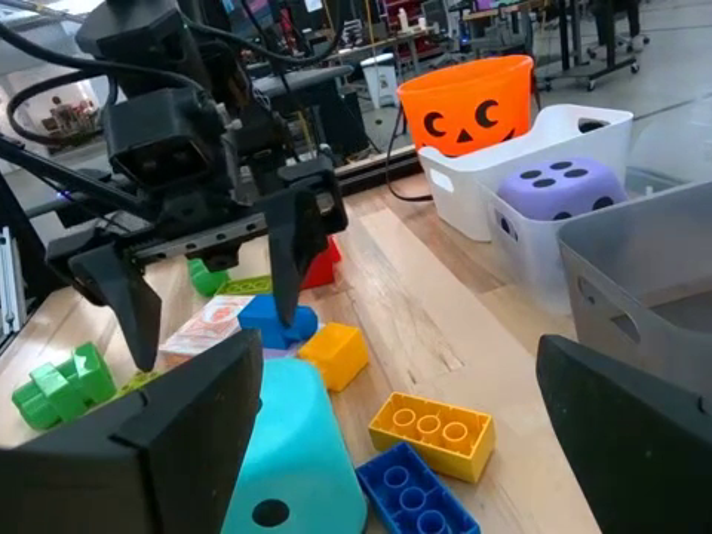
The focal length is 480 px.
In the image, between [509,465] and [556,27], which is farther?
[556,27]

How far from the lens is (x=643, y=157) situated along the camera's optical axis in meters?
0.504

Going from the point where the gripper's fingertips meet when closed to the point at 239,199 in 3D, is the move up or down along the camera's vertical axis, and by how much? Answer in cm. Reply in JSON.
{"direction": "up", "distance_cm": 6.3}

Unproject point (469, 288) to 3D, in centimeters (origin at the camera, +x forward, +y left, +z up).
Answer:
(43.0, -10.1, -1.9)

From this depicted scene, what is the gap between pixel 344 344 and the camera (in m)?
0.348

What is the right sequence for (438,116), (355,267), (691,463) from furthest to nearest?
1. (438,116)
2. (355,267)
3. (691,463)

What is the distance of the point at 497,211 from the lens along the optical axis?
1.304 feet

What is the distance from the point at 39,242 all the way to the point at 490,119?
2.064 feet

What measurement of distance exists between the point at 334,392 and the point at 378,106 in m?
4.697

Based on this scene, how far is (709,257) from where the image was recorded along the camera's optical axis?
337 millimetres

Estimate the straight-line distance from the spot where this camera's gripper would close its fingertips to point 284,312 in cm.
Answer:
16.1

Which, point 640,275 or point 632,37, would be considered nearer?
point 640,275

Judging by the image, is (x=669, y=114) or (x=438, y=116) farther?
(x=669, y=114)

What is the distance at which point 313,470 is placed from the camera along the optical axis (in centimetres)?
20.2

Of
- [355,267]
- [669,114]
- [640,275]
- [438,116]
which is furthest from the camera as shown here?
[669,114]

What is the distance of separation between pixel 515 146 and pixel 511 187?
23.2 centimetres

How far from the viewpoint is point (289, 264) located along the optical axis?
0.891 ft

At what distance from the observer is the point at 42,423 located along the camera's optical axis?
0.391m

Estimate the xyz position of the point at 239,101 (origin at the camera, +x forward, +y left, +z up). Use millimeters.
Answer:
(397, 95, 135)

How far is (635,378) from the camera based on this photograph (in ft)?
0.265

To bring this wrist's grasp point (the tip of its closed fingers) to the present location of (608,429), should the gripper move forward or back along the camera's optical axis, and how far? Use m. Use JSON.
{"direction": "back", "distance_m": 0.028}

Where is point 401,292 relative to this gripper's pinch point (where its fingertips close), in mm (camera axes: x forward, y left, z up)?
(341, -31, -5)

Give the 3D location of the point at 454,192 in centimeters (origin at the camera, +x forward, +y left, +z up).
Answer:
(49.9, -10.2, 7.7)

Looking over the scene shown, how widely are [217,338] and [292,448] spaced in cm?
24.5

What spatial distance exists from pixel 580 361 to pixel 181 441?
0.070m

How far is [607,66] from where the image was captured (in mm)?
4352

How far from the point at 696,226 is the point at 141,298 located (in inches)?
14.39
